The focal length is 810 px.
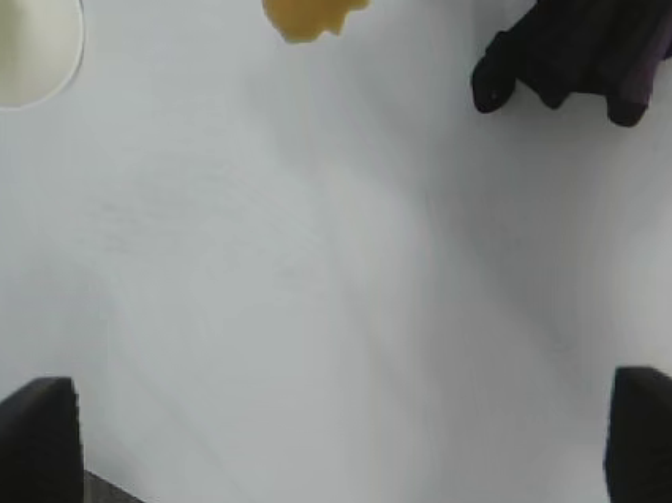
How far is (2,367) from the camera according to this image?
0.54m

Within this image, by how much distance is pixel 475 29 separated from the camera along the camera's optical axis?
0.979ft

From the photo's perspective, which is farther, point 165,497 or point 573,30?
point 165,497

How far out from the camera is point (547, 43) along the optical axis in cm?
24.7

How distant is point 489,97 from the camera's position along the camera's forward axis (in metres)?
0.28

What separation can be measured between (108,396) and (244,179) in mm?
176

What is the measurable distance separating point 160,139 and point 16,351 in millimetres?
204

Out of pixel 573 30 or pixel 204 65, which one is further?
pixel 204 65

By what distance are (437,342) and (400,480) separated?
68 mm

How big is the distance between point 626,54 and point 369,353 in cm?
16.9

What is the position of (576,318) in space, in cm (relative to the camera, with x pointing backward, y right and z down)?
(-29.6, 8.7, 2.4)

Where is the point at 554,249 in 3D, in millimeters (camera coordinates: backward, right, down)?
(-296, 79, -1)

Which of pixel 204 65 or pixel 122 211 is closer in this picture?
pixel 204 65

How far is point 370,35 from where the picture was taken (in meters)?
0.33

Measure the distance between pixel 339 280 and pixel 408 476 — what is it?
8.9cm

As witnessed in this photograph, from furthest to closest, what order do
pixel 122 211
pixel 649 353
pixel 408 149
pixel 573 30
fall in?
1. pixel 122 211
2. pixel 408 149
3. pixel 649 353
4. pixel 573 30

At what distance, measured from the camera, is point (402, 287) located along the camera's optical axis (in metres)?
0.34

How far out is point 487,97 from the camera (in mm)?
282

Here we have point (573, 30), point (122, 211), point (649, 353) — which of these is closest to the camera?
point (573, 30)

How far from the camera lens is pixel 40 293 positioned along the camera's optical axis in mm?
497

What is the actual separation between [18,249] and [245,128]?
20.8 centimetres

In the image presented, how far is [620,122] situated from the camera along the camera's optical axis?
25.0cm

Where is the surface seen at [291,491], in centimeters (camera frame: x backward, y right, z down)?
(-39.8, -2.1, 11.6)
